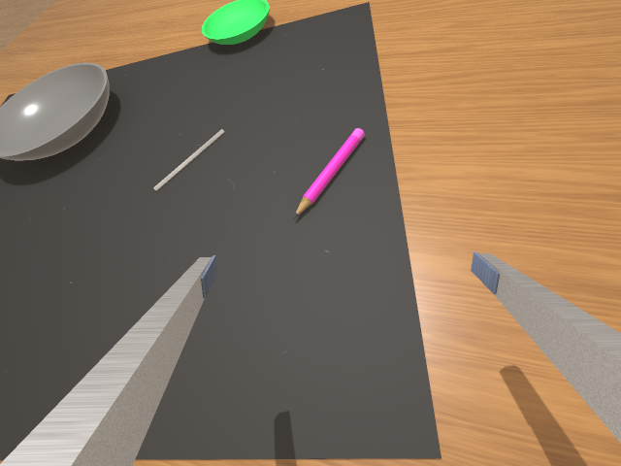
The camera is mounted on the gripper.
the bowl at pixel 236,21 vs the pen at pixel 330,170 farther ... the bowl
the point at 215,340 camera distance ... 23 centimeters
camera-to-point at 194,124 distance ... 36 centimeters
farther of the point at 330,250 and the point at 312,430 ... the point at 330,250
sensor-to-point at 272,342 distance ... 22 centimeters
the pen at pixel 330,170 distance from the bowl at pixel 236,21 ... 29 centimeters
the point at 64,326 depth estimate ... 27 centimeters
